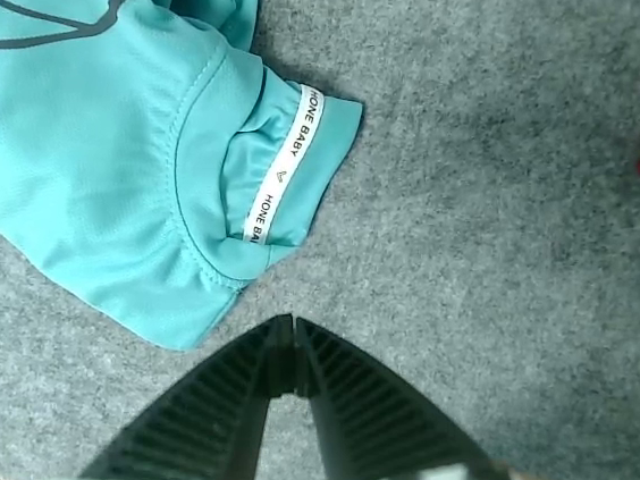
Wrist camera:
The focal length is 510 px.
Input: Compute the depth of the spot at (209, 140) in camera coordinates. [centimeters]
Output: 20.6 cm
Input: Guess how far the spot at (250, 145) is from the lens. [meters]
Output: 0.208 m
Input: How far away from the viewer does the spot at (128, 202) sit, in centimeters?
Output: 20.6 cm
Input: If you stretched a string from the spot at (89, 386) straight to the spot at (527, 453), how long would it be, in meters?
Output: 0.212 m
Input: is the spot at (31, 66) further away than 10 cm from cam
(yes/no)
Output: yes
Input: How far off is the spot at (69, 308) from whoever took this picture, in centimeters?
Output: 25.0 cm
